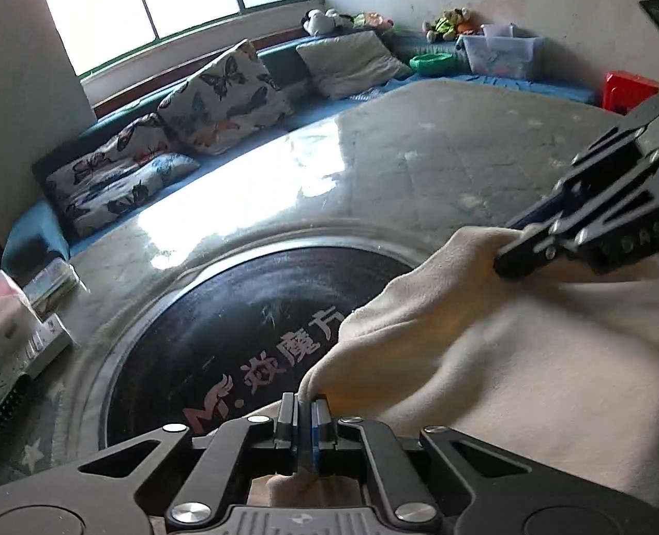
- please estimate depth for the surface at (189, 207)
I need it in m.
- 0.430 m.
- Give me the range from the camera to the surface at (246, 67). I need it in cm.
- 181.8 cm, roughly.
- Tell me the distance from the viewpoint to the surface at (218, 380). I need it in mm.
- Estimated at 218 mm.
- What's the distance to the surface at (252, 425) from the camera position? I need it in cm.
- It's 9.7 cm away.
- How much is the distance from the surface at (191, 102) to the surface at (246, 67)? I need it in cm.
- 36.0 cm
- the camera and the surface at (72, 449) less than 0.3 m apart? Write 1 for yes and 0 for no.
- 1
